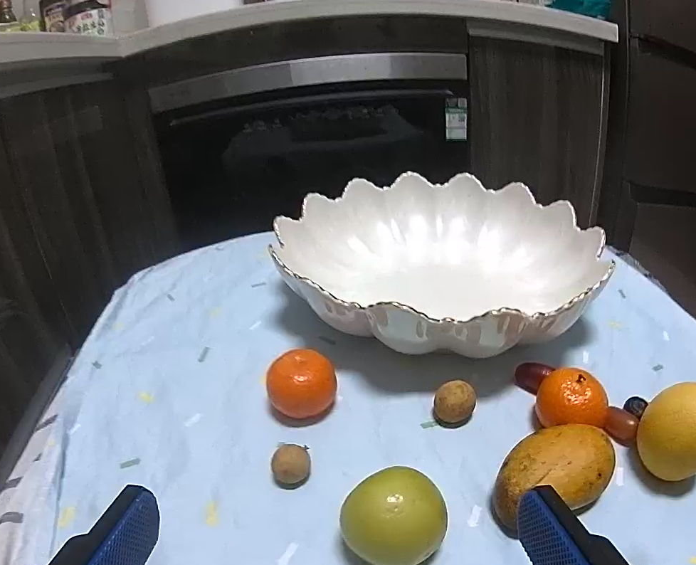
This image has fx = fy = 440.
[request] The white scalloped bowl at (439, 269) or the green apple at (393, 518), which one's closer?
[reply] the green apple
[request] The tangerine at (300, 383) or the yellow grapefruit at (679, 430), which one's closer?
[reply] the yellow grapefruit
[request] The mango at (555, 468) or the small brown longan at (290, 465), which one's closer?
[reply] the mango
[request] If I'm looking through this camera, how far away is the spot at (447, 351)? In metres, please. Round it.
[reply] 0.29 m
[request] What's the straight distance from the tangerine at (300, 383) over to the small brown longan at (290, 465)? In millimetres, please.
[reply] 53 mm
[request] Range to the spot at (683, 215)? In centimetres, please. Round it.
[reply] 79 cm
